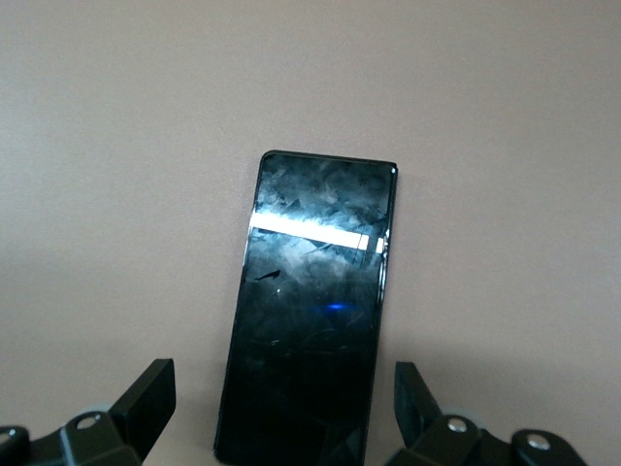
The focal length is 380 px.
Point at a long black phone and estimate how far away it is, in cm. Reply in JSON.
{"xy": [310, 311], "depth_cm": 18.7}
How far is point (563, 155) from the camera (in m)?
0.199
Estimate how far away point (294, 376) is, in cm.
18.4
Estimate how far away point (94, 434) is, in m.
0.101
